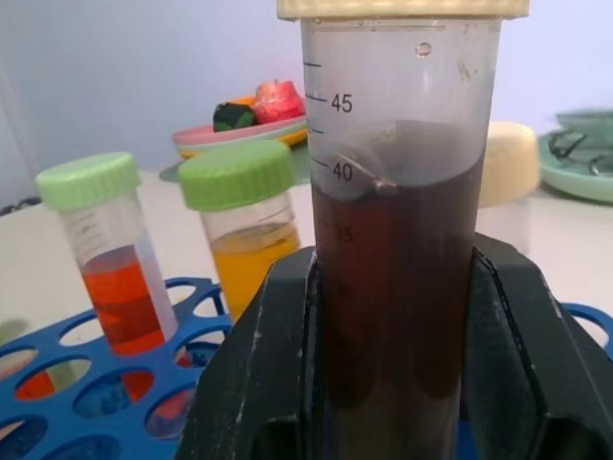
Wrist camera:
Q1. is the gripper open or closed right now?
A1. The gripper is closed around a tube of dark liquid.

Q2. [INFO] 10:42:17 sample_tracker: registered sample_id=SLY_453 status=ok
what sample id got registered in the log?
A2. The registered sample id is SLY_453.

Q3. What's the spatial distance between point (377,27) and point (269,347) (centimetres)? Don't use digits.
A3. four centimetres

Q4. Which would the camera see as farther away: point (268,172) or the point at pixel (401,306)?
A4. point (268,172)

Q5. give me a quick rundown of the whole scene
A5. A black gripper holds a clear tube of dark liquid with a cream cap above a blue rack. Two green-capped tubes, one with red liquid and one with orange, are to the left. Behind them on a white table are some stacked plates with colorful items on top and a green dish off to the right.

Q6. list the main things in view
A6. capped tubes, blue rack, gripper fingers, stacked plates, green dish, white table

